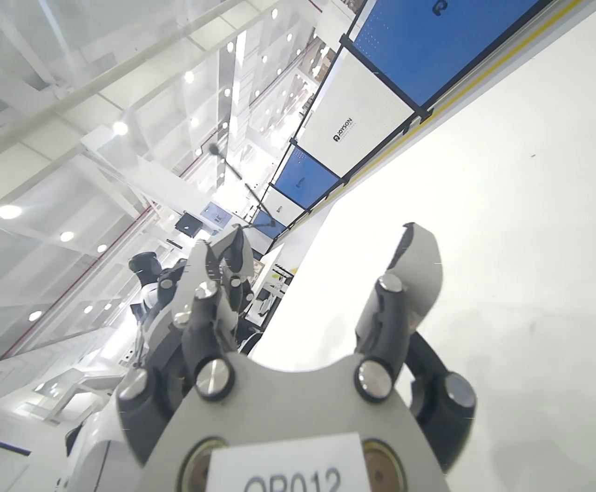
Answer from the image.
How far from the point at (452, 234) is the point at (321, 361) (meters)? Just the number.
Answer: 0.25
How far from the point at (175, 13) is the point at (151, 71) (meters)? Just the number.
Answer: 1.29
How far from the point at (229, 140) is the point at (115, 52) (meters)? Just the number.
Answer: 2.82
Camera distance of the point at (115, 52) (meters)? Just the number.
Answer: 3.76
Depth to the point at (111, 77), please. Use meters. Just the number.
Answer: 3.82
